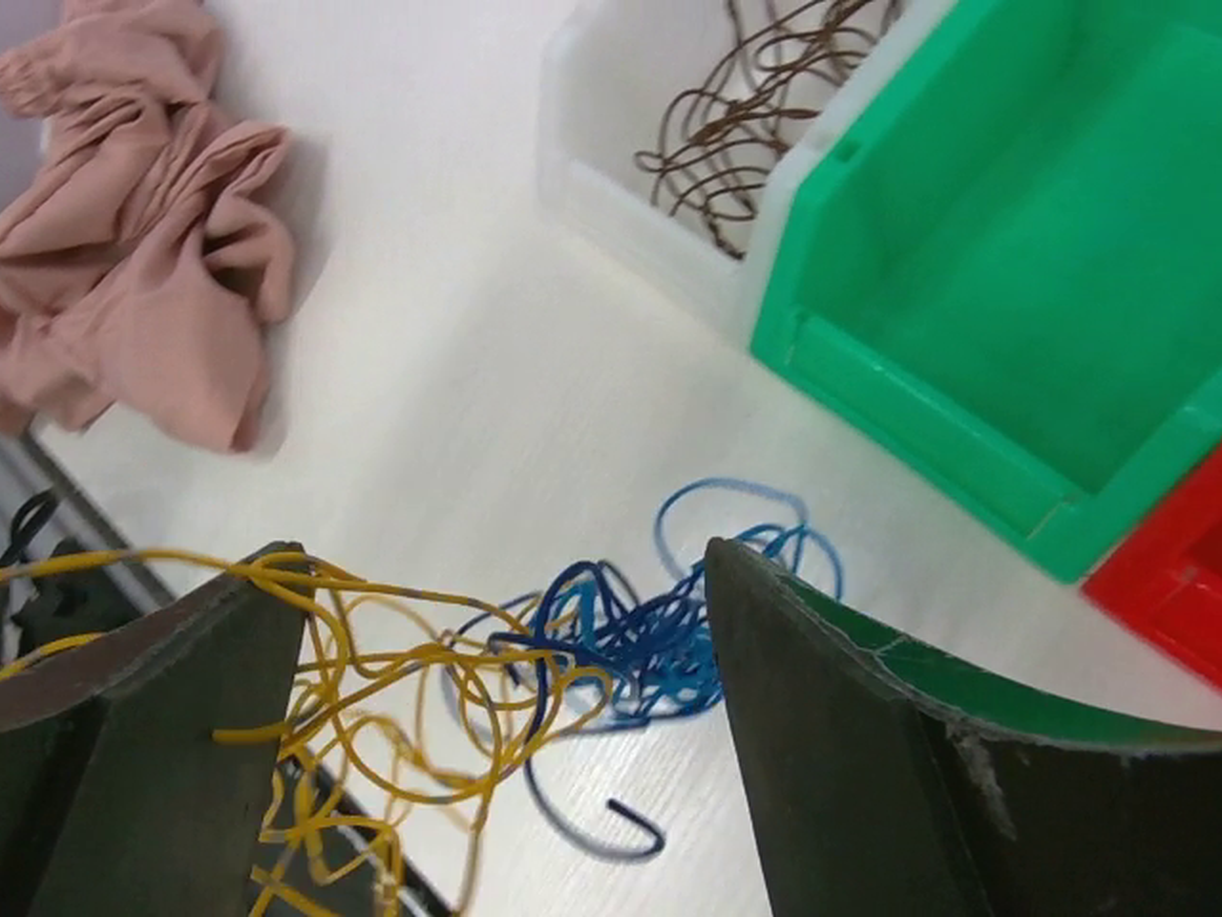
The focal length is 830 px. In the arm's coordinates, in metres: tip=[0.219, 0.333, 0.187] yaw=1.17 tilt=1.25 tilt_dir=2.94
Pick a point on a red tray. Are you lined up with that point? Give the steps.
Red tray: pixel (1207, 581)
Spot straight below the gripper: (754, 638)
Error right in the picture ≈ 0.122 m
Error up in the picture ≈ 0.003 m
Picture right, in the arm's axes = (cos(yaw), sin(yaw)) = (cos(1.17), sin(1.17)) = (0.390, 0.921)
Picture up, in the arm's axes = (-sin(yaw), cos(yaw)) = (-0.921, 0.390)
Move = error right · picture right + error up · picture up = 0.122 · (0.390, 0.921) + 0.003 · (-0.921, 0.390) = (0.045, 0.114) m
Target = tip + move = (0.219, 0.333) + (0.045, 0.114) = (0.264, 0.447) m
Distance to move = √(0.045² + 0.114²) = 0.123 m
Lined up (within 0.02 m)? 0.123 ≥ 0.02, so no
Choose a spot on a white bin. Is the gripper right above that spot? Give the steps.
White bin: pixel (634, 48)
Spot straight below the gripper: (754, 638)
Error right in the picture ≈ -0.010 m
Error up in the picture ≈ 0.218 m
Picture right, in the arm's axes = (cos(yaw), sin(yaw)) = (cos(1.17), sin(1.17)) = (0.390, 0.921)
Picture up, in the arm's axes = (-sin(yaw), cos(yaw)) = (-0.921, 0.390)
Move = error right · picture right + error up · picture up = -0.010 · (0.390, 0.921) + 0.218 · (-0.921, 0.390) = (-0.205, 0.076) m
Target = tip + move = (0.219, 0.333) + (-0.205, 0.076) = (0.014, 0.409) m
Distance to move = √((-0.205)² + 0.076²) = 0.219 m
Lined up (within 0.02 m)? 0.219 ≥ 0.02, so no
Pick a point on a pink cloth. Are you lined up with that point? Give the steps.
Pink cloth: pixel (128, 287)
Spot straight below the gripper: (754, 638)
Error right in the picture ≈ -0.305 m
Error up in the picture ≈ 0.198 m
Picture right, in the arm's axes = (cos(yaw), sin(yaw)) = (cos(1.17), sin(1.17)) = (0.390, 0.921)
Picture up, in the arm's axes = (-sin(yaw), cos(yaw)) = (-0.921, 0.390)
Move = error right · picture right + error up · picture up = -0.305 · (0.390, 0.921) + 0.198 · (-0.921, 0.390) = (-0.301, -0.204) m
Target = tip + move = (0.219, 0.333) + (-0.301, -0.204) = (-0.082, 0.129) m
Distance to move = √((-0.301)² + (-0.204)²) = 0.364 m
Lined up (within 0.02 m)? 0.364 ≥ 0.02, so no
